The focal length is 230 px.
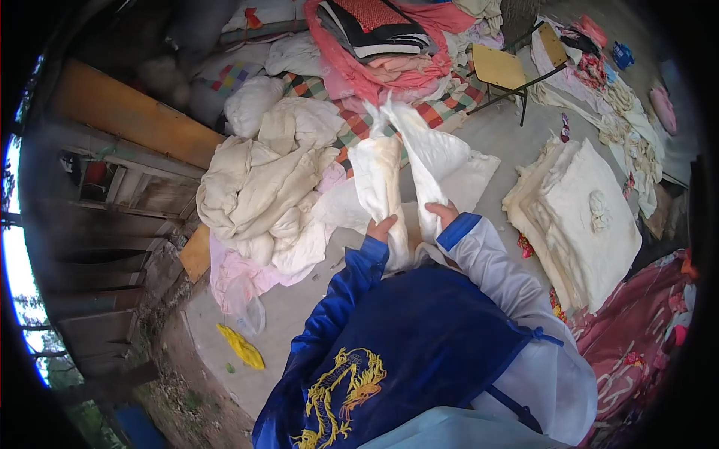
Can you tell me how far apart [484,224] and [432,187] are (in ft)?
0.495

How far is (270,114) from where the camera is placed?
1.444 m

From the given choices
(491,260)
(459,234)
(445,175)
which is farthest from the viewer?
(445,175)

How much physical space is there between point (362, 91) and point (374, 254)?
3.988ft

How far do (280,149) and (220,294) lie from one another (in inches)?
52.38

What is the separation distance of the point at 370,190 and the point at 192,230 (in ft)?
6.850

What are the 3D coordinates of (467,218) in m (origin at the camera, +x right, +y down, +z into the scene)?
(0.258, 0.013, 0.481)

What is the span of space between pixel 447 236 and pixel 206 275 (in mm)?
2147

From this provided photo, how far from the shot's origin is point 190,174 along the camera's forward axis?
1.569 metres

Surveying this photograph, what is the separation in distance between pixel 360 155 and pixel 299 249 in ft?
3.506

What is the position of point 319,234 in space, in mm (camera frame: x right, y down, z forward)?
(-234, 142, 1508)

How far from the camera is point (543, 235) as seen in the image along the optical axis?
0.959 meters

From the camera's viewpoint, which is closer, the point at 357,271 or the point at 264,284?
the point at 357,271

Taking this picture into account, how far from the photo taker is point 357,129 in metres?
1.530

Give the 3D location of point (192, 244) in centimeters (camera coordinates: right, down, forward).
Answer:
(-156.0, 30.3, 179.2)

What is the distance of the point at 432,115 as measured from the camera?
4.540ft

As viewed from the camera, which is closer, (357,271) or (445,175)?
(357,271)

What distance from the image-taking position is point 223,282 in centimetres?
164.3

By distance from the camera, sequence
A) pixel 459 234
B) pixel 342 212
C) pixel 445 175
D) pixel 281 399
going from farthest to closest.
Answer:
pixel 342 212 → pixel 445 175 → pixel 459 234 → pixel 281 399

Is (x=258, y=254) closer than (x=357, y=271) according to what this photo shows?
No

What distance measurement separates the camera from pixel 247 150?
52.57 inches

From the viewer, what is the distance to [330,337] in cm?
40.1

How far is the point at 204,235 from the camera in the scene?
69.14 inches
